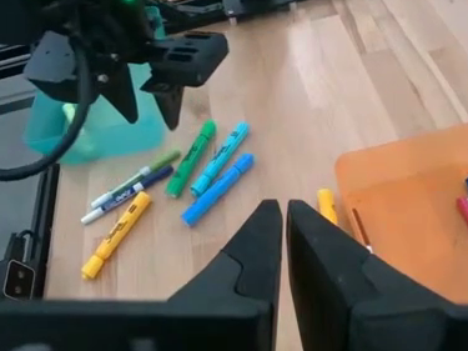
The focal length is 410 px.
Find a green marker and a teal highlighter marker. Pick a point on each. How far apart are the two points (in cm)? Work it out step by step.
Green marker: pixel (190, 160), depth: about 54.1 cm
Teal highlighter marker: pixel (240, 133), depth: about 55.2 cm
Difference in the image plane: about 7.6 cm
Depth difference = 55.2 - 54.1 = 1.1 cm
Total distance = sqrt(difference in the image plane^2 + depth difference^2) = sqrt(7.6^2 + 1.1^2) = 7.7 cm
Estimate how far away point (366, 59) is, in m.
0.605
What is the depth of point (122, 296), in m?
0.468
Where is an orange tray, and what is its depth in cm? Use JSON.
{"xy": [401, 177], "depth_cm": 48.7}
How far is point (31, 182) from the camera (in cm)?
171.8
